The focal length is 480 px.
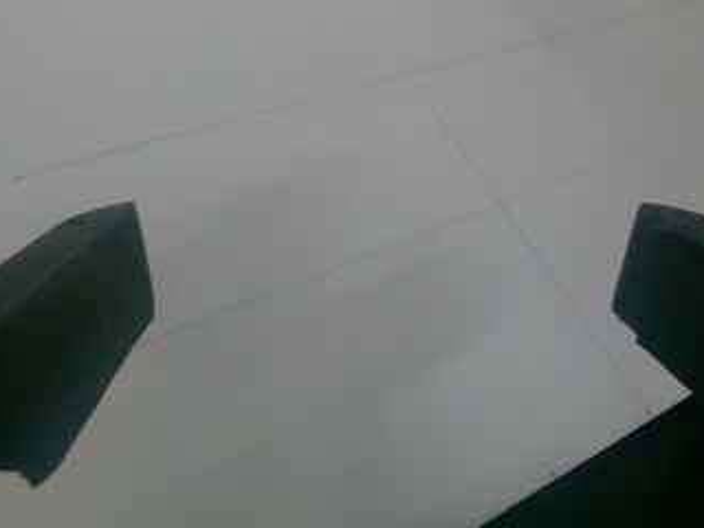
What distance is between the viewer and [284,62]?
25.4 centimetres

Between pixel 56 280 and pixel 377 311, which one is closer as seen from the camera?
pixel 56 280

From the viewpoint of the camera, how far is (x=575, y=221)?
22.8cm

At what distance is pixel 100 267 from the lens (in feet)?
0.243

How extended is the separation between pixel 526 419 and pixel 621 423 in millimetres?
39

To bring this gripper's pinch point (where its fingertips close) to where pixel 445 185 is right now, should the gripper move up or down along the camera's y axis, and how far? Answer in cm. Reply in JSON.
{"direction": "up", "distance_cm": 3.3}

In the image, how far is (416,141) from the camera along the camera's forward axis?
9.42 inches

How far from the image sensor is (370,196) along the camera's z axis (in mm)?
220

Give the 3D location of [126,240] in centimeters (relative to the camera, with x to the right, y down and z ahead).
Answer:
(-3.9, -0.4, 8.1)

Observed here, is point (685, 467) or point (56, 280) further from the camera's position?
point (685, 467)

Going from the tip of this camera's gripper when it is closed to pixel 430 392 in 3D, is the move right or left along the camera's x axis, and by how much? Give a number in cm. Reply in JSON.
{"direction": "right", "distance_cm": 2.5}

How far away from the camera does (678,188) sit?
0.245m

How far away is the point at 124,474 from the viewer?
0.508 ft

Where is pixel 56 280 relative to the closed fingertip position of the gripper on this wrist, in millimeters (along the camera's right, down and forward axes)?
(-45, 7, -43)

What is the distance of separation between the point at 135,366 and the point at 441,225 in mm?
138

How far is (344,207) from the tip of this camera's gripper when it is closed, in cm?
11.0

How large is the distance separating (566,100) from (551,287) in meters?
0.122

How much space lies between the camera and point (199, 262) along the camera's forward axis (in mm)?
194

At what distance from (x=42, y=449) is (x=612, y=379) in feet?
0.647

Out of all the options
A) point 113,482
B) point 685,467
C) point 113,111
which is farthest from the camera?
point 113,111

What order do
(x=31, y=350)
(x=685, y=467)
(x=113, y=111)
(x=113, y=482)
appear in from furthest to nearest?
(x=113, y=111), (x=685, y=467), (x=113, y=482), (x=31, y=350)

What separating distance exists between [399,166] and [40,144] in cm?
16.3

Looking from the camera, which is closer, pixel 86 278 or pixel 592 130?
pixel 86 278

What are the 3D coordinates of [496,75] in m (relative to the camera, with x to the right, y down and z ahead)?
(0.082, -0.107, 0.269)

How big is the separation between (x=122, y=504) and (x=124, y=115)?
168 mm

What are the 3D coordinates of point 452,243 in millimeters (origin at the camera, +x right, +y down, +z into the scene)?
(45, -9, 214)

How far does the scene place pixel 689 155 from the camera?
0.257 meters
